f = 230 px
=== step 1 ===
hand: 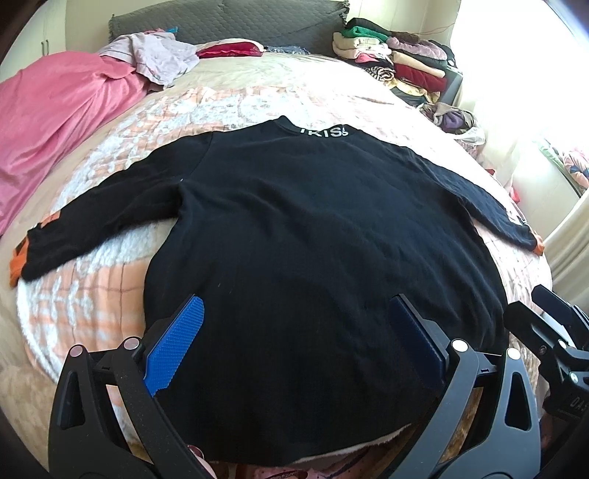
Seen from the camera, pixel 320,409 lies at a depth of 140 mm.
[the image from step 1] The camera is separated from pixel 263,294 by 176 mm.
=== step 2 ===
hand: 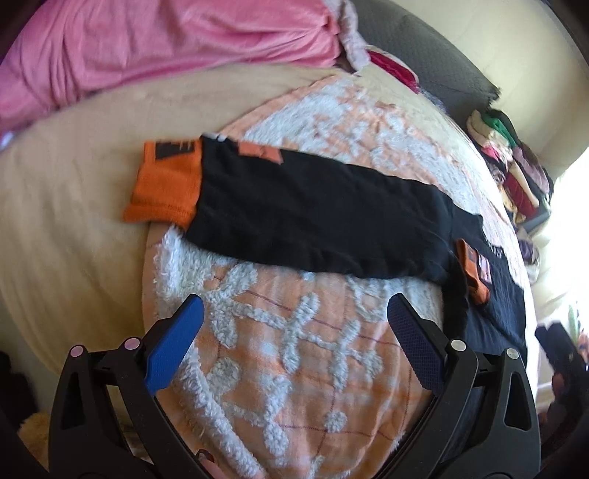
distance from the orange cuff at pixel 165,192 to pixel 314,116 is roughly 236 mm
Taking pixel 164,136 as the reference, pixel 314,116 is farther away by 106 mm.
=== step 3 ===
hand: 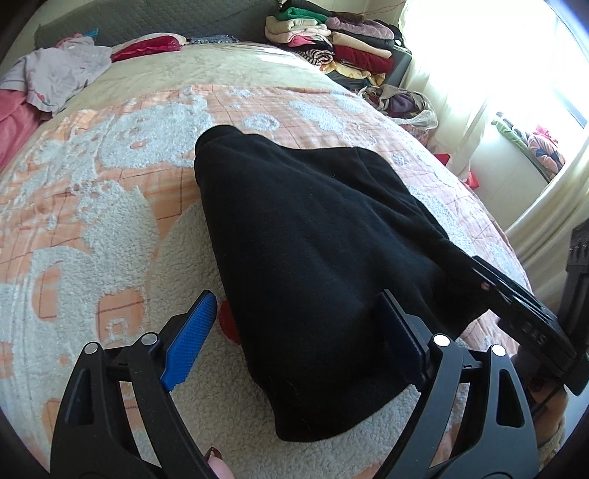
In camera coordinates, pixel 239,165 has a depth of 160 mm.
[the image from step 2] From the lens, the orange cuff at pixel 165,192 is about 125 mm away.
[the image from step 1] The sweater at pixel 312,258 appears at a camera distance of 204 mm.
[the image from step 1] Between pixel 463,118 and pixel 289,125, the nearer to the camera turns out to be pixel 289,125.
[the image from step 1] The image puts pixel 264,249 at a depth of 204 mm.
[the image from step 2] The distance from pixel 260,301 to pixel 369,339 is 82 mm.
